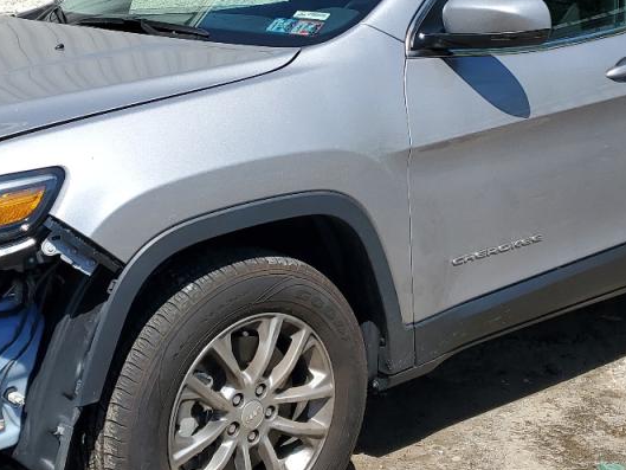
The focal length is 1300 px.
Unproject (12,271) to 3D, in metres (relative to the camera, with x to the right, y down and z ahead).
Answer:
(-0.71, 0.09, 3.10)

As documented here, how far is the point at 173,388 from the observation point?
3234 millimetres

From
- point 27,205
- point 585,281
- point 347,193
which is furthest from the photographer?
point 585,281

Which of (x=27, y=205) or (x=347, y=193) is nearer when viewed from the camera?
(x=27, y=205)

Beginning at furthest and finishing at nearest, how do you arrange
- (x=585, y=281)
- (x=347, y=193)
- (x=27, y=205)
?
(x=585, y=281)
(x=347, y=193)
(x=27, y=205)

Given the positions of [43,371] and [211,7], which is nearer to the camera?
[43,371]

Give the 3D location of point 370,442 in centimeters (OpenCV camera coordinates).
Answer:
(19, 69, 440)

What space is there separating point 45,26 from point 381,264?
1.45 meters

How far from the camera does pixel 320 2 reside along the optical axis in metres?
3.89

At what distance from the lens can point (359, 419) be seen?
3.72 meters

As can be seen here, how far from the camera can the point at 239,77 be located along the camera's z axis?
3452mm

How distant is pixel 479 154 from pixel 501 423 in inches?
45.5

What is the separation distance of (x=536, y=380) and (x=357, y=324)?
60.2 inches

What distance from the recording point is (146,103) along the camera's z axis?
3273 millimetres

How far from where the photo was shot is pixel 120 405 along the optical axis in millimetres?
3178

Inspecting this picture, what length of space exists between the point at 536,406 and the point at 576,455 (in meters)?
0.41

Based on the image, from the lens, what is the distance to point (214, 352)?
3340 millimetres

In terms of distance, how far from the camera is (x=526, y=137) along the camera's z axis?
397 cm

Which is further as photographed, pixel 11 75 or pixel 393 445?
pixel 393 445

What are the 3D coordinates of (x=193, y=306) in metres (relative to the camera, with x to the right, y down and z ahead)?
(-0.30, 0.18, 3.24)

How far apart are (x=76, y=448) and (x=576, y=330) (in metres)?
2.78

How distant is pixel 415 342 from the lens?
383 cm

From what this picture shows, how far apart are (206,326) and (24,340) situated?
45 cm
